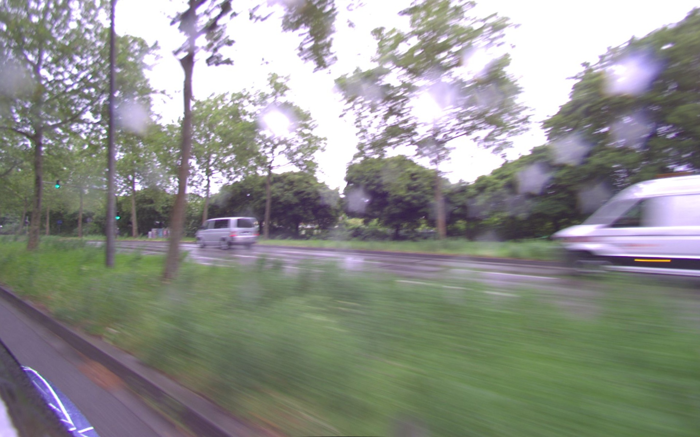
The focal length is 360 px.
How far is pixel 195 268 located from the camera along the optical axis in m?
8.93

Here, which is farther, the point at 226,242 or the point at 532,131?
the point at 226,242

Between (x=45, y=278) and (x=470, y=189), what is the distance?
75.9ft

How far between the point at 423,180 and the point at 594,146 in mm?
10267

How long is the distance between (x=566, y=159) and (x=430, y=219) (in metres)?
13.1

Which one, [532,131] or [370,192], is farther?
[370,192]

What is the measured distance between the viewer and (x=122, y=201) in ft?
166

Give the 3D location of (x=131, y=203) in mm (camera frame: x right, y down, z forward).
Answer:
(-25793, -1671, 44003)

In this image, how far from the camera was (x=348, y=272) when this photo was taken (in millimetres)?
28904

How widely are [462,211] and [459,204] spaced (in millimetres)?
530

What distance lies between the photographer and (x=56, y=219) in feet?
209

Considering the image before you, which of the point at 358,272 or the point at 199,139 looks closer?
the point at 358,272

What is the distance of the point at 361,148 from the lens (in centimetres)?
1869

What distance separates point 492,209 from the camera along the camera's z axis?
23184mm

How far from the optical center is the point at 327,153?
2837cm

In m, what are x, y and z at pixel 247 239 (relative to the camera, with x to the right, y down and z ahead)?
(-5.56, 1.23, 20.79)

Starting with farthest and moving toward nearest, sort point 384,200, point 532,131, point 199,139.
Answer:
point 199,139
point 384,200
point 532,131

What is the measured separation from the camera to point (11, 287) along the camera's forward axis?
7.36m

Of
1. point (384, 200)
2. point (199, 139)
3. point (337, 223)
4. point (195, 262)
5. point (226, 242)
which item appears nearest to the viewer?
point (195, 262)

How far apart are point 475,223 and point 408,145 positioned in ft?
40.2

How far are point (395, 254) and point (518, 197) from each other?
12.8 m

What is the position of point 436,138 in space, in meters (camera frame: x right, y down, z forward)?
(4.92, -4.06, 19.33)

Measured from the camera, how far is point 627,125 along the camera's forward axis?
19.2 metres
